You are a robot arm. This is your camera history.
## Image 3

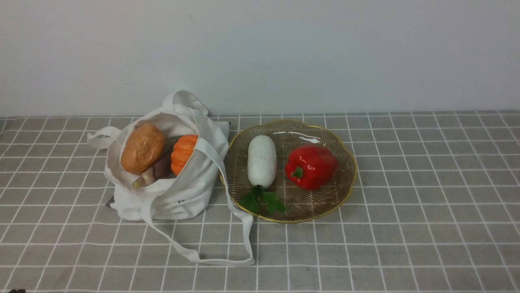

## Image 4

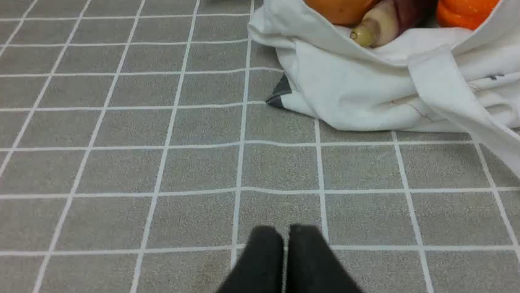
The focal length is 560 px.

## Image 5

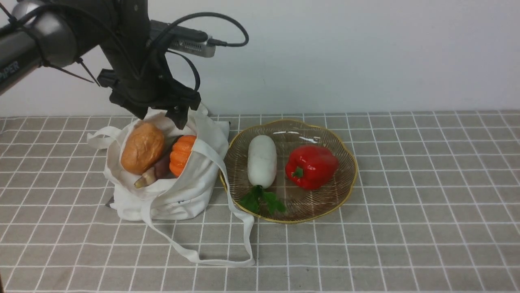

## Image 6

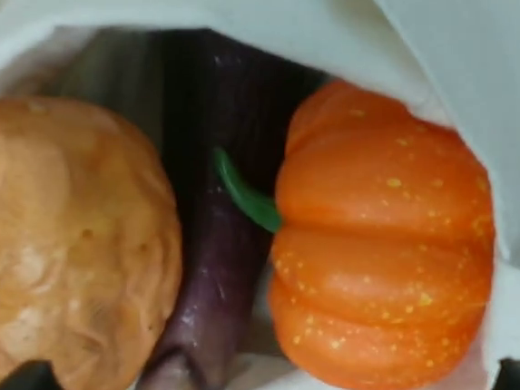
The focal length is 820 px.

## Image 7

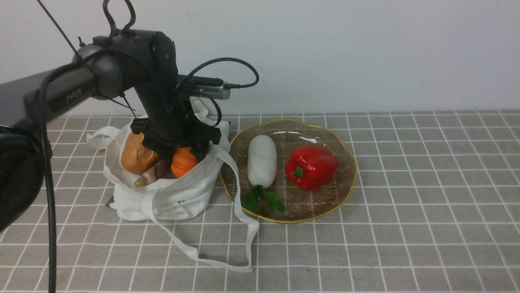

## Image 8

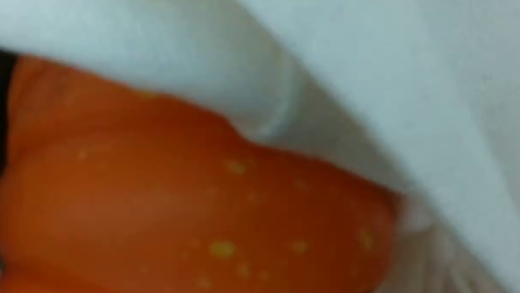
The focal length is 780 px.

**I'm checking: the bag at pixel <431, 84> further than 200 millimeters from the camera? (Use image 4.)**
Yes

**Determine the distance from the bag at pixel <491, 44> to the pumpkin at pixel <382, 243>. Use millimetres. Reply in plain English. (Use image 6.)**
Around 48 millimeters, point to point.

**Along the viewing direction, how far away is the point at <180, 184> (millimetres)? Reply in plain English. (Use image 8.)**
Roughly 85 millimeters from the viewpoint.

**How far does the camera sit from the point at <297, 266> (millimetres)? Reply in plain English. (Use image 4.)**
97 millimeters, roughly.

